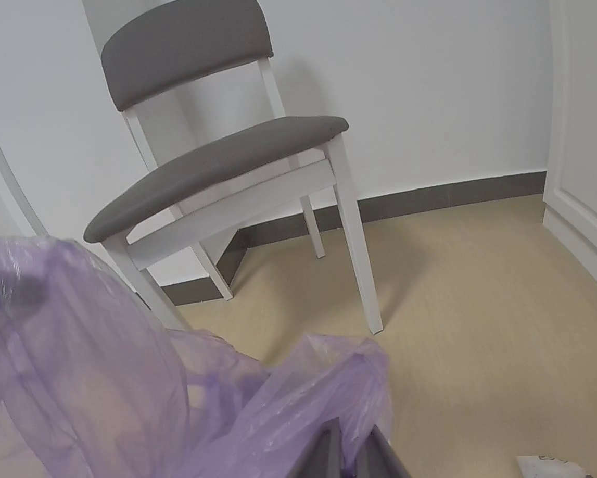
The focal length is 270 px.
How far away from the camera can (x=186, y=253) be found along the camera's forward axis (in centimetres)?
80.5

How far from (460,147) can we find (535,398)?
76.5cm

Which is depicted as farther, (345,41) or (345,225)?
(345,41)

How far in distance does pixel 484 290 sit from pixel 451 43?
70.7 cm

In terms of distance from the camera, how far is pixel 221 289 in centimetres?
82.8

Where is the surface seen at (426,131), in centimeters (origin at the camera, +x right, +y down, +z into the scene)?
(38.9, -35.2, 77.9)

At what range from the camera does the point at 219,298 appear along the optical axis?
86.7 cm

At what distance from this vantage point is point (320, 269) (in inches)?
32.06

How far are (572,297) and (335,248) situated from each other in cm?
69.1

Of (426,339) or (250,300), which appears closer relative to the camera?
(426,339)

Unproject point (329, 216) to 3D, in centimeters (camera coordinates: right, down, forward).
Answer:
(10.9, -8.1, 97.5)

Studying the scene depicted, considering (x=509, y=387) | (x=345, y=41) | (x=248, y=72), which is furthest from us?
(x=248, y=72)

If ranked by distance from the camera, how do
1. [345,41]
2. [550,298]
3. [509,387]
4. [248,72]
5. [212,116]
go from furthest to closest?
[212,116], [248,72], [345,41], [550,298], [509,387]

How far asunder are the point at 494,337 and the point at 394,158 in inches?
24.64

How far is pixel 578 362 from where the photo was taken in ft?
0.969

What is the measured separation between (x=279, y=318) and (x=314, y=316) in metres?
0.098

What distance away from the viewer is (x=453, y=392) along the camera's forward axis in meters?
0.371

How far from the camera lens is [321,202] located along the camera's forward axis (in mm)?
959

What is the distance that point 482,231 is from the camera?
0.708 m

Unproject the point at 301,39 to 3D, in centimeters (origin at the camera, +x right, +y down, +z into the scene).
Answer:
(-1.1, -57.7, 70.6)

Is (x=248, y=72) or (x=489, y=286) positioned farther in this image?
(x=248, y=72)

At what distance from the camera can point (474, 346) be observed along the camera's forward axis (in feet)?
1.397

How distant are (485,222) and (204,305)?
3.160 feet
